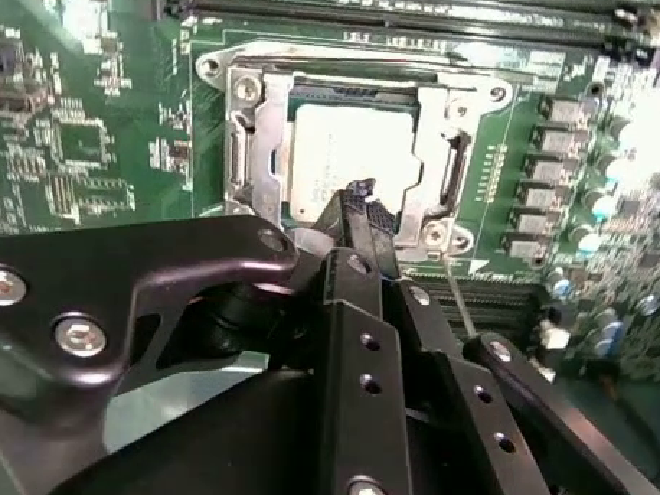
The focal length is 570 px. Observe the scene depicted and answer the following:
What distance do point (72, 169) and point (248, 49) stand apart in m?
0.077

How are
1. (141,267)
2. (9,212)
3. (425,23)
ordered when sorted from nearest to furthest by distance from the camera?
(141,267) → (425,23) → (9,212)

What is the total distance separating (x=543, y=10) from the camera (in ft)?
0.573

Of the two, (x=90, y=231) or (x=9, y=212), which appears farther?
(x=9, y=212)

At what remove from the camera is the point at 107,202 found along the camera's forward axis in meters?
0.206

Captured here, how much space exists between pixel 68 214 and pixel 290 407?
159 millimetres

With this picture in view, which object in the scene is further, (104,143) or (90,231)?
(104,143)

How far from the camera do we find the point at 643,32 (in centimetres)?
16.8

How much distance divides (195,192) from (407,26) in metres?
0.091

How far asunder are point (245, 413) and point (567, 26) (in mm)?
159

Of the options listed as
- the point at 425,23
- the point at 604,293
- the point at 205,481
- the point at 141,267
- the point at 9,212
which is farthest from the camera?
the point at 604,293

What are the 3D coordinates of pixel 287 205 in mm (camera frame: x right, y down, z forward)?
(-15, -15, 201)

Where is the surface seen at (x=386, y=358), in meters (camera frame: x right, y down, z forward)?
(0.009, 0.018, 0.094)

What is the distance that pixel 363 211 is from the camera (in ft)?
0.524

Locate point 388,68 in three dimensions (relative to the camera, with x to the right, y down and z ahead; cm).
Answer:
(1.9, -5.7, 18.4)

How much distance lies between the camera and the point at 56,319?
7.0 cm

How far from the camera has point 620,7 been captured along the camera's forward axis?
0.564 ft

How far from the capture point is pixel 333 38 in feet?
0.585

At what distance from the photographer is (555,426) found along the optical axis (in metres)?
0.105

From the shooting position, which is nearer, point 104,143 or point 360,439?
point 360,439

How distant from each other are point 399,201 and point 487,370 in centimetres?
10.1

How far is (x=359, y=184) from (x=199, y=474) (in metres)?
0.119

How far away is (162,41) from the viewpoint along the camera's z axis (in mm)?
179
